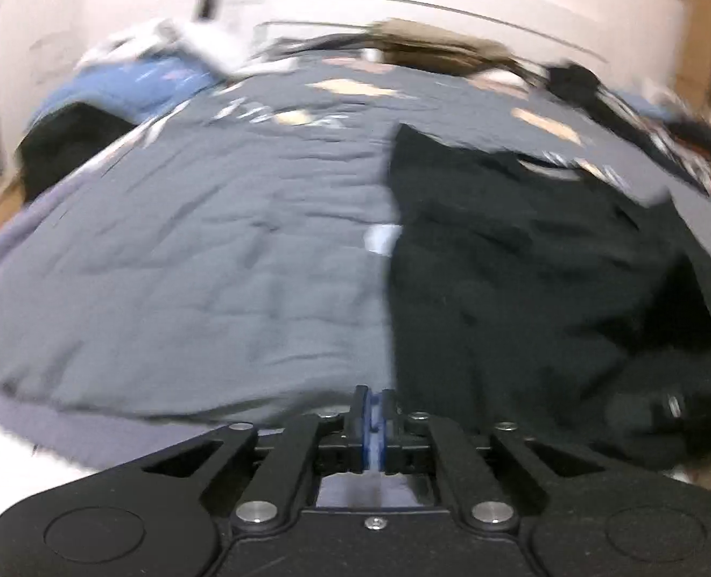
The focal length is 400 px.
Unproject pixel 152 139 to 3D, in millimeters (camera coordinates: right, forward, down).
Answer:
(-280, 474, -205)

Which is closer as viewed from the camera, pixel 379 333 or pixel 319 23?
pixel 379 333

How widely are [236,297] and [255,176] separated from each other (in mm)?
191

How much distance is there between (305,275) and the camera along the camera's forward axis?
27.5 centimetres

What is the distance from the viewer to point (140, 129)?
0.498m

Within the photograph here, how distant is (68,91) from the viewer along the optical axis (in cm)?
61.9

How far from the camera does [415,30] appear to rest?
1.314 m

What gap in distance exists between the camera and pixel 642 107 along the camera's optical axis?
102.9 cm

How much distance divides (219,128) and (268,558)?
1.860ft

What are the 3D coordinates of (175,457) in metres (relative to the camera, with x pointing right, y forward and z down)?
(-0.042, 0.081, 0.039)

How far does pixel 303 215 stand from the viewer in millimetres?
339

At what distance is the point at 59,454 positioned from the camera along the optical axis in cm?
16.6

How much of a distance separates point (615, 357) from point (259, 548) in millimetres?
257

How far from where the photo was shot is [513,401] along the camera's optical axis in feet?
0.646

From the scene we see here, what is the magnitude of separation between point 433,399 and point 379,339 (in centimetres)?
5.8

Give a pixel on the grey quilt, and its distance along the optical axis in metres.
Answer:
(192, 266), 0.264 metres

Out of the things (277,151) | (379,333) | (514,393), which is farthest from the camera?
(277,151)

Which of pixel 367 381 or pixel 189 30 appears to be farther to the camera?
pixel 189 30

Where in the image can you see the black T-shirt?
(526, 287)
